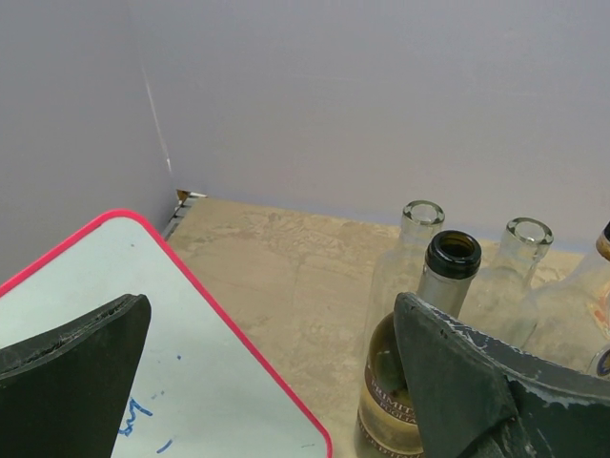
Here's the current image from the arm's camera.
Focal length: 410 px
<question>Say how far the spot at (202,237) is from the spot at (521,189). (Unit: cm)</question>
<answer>Around 48.2 cm, point to point.</answer>
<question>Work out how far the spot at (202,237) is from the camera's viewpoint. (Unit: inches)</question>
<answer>Estimated at 26.0 in.</answer>
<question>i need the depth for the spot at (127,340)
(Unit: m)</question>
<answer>Close to 0.126 m.</answer>
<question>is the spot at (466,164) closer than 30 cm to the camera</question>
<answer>no</answer>
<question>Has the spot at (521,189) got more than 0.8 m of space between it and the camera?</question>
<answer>no</answer>
